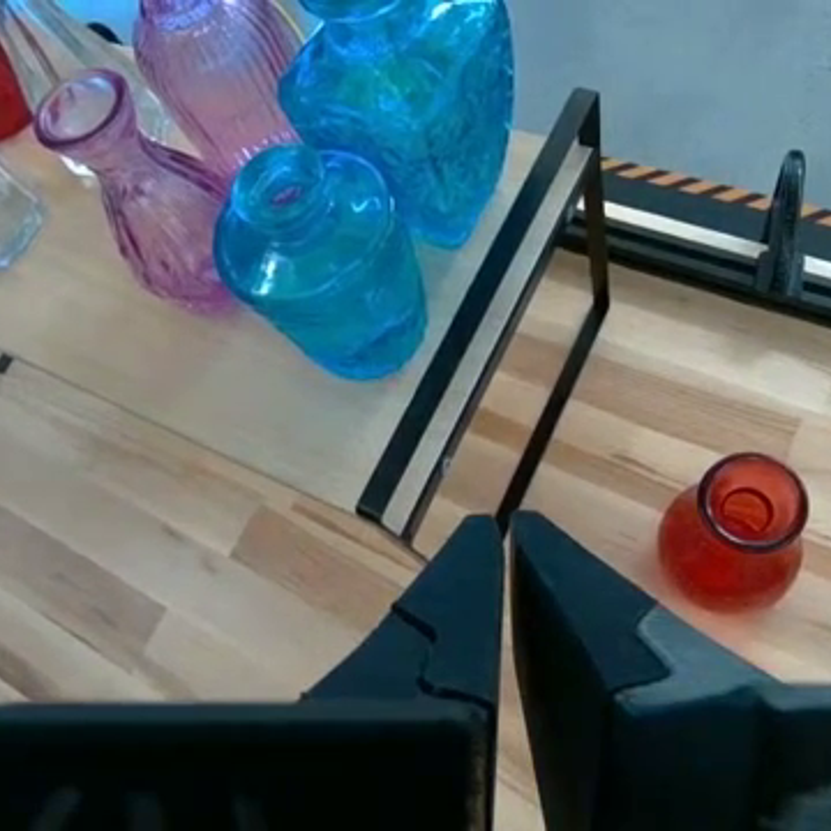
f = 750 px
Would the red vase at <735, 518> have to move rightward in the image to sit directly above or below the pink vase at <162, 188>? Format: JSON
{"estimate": "no"}

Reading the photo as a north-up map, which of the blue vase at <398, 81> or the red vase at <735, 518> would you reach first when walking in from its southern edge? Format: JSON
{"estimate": "the red vase"}

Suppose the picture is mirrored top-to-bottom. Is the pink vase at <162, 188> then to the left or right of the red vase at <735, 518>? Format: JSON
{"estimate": "left"}

